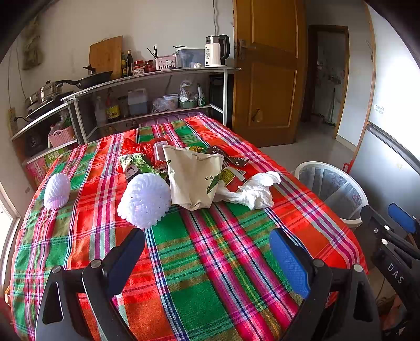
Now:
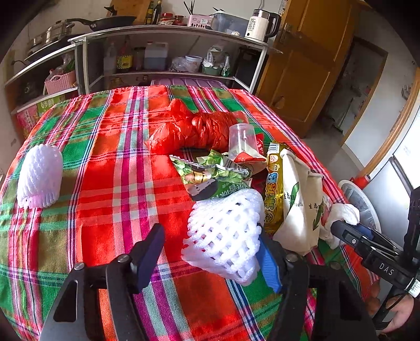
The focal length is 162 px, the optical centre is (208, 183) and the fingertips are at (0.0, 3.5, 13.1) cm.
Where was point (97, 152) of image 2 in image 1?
[90, 178]
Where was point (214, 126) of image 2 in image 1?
[148, 148]
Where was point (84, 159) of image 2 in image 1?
[83, 183]
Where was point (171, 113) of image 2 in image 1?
[125, 147]
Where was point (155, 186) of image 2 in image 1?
[116, 188]
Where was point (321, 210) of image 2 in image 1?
[223, 180]
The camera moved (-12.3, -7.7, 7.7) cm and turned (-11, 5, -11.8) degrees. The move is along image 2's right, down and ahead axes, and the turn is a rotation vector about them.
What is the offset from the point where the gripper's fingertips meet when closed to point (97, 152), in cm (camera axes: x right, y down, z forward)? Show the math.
In image 1: (90, 178)
Lens distortion: too large to triangulate
Depth ~ 16.9 cm
Right of the camera ~ -14.3 cm
Down from the camera ~ -4.0 cm
From the fingertips = (right, down, depth) - fingertips = (-14.3, -4.0, 16.9) - (0.0, 3.5, 13.1) = (-14.3, -7.5, 3.8) cm
Would closing now pinch that exact spot? no
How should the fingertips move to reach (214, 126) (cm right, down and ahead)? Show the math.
In image 1: (148, 148)
Lens distortion: too large to triangulate
Depth ~ 17.8 cm
Right of the camera ~ 0.8 cm
Down from the camera ~ -6.6 cm
From the fingertips = (right, down, depth) - fingertips = (0.8, -6.6, 17.8) - (0.0, 3.5, 13.1) = (0.8, -10.1, 4.7) cm
Would closing now pinch that exact spot? no
